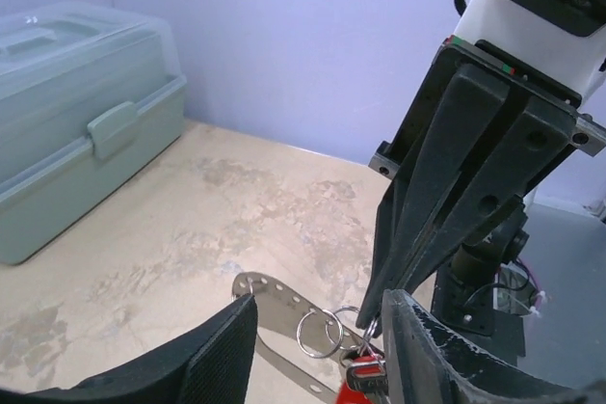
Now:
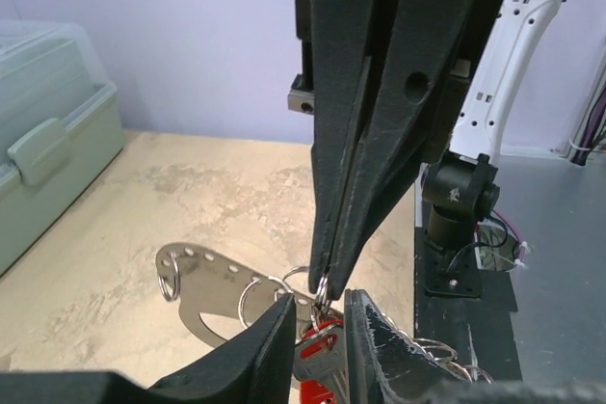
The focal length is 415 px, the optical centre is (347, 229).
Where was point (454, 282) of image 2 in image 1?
[469, 317]
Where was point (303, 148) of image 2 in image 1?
[347, 165]
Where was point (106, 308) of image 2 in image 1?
[145, 281]
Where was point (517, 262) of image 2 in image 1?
[532, 310]
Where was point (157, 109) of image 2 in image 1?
[217, 104]
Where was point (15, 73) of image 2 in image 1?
[106, 58]
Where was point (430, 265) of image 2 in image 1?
[448, 297]
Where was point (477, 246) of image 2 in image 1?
[496, 287]
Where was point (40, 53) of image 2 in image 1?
[130, 42]
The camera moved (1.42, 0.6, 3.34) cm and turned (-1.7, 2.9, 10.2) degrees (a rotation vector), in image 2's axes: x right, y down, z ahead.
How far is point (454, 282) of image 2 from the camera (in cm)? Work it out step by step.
Same point in image 1: (469, 317)
Lens distortion: small
Corrected for the turn = (469, 317) rotated by (1.7, -2.9, -10.2) degrees = (458, 282)
Shift in x = 458 - 454 = 4 px, too small to triangulate
Estimated depth ~ 51.3 cm
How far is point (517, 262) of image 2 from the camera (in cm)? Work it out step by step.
Same point in image 1: (532, 310)
Lens distortion: small
Corrected for the turn = (532, 310) rotated by (1.7, -2.9, -10.2) degrees = (517, 264)
Shift in y = 264 - 262 = 2 px, too small to triangulate
Estimated depth ~ 55.4 cm
